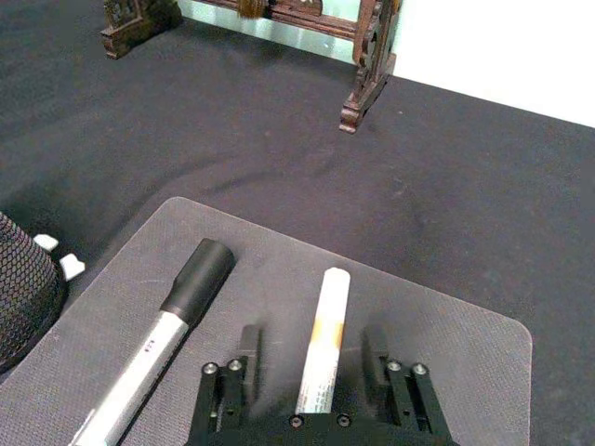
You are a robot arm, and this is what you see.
(1) How far apart, point to point, are the mat seen at 446,315 and the marker seen at 328,307?
Solution: 65 mm
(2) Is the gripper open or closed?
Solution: It is open.
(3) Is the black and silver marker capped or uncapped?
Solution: The marker is capped.
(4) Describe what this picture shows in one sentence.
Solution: A gripper is positioned over a dark grey mat holding a black and silver marker and a white stick-like object, with a carved wooden stand on the dark cloth behind.
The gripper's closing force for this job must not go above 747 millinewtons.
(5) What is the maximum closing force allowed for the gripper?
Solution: The maximum closing force is 747 millinewtons.
(6) The marker seen at 328,307 — depth?
Solution: 184 mm
